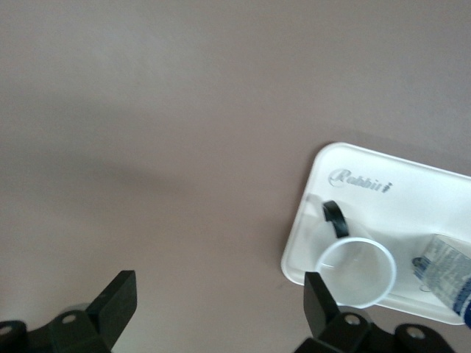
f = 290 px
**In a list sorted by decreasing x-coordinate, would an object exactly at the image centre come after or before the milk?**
after

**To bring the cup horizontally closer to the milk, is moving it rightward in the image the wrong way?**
no

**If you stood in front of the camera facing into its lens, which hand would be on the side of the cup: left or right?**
left

